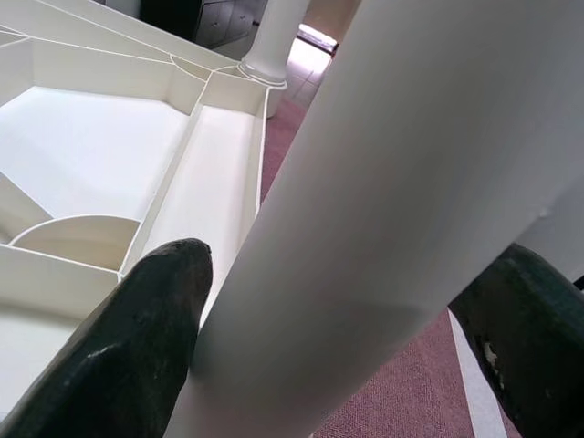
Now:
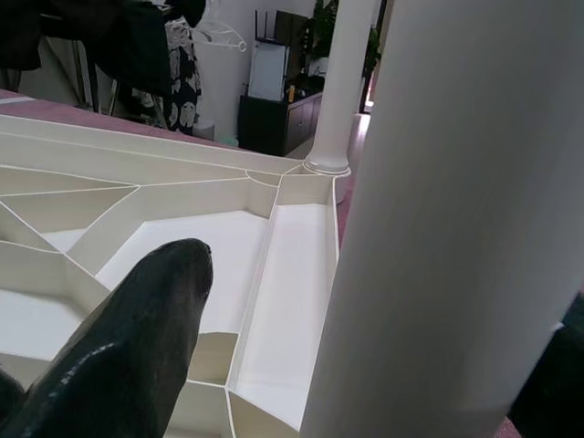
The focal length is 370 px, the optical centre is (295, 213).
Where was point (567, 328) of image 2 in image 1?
on the gripper
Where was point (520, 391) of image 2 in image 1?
on the gripper
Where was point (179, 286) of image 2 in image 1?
on the gripper
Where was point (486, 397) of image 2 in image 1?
on the gripper
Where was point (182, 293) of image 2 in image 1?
on the gripper
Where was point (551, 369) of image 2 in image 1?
on the gripper
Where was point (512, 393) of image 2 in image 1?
on the gripper
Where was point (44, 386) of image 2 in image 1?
on the gripper
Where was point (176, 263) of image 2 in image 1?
on the gripper
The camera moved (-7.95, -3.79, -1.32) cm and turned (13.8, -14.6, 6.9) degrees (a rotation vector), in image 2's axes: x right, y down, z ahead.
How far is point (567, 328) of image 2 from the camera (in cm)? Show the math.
Same point in image 1: it moves with the camera, so can't triangulate
Depth by eye: about 6.3 cm
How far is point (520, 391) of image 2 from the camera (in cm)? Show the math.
Same point in image 1: it moves with the camera, so can't triangulate
Depth by eye: about 6.6 cm
